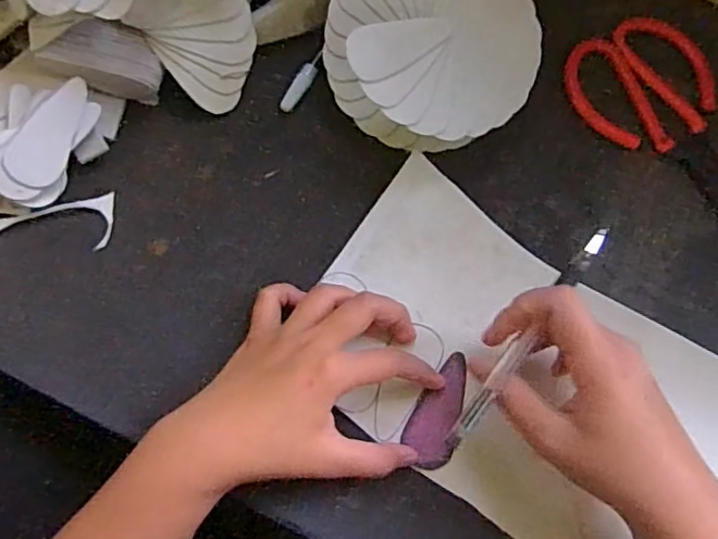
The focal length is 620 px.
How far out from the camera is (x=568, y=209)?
16.09 inches

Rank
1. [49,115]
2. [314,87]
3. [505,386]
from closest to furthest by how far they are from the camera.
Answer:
[505,386]
[49,115]
[314,87]

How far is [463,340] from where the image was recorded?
1.245 ft

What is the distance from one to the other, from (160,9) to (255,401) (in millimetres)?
250

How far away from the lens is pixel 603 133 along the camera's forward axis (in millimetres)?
421

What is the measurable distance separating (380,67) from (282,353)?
175 mm

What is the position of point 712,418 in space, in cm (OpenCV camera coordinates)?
(20.8, 8.8, 36.4)

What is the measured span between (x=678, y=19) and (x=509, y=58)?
16.0 cm

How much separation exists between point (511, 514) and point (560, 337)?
0.117 meters

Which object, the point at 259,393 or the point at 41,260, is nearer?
the point at 259,393

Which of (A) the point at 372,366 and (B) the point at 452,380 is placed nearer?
(A) the point at 372,366

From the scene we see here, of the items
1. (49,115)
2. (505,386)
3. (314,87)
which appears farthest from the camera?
(314,87)

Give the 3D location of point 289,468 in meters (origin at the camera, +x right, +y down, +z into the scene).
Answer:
(-0.035, 0.101, 0.314)

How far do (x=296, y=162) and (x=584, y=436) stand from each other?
242mm

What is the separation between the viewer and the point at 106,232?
384 mm

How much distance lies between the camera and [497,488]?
13.98 inches

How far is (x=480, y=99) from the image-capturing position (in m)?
0.384

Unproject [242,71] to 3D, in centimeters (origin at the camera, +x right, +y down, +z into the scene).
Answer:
(-7.9, -13.4, 41.7)

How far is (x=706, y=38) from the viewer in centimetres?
44.3

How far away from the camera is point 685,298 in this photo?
39.5cm

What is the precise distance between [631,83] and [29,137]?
1.283 feet

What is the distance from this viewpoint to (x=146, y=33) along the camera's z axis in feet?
1.268
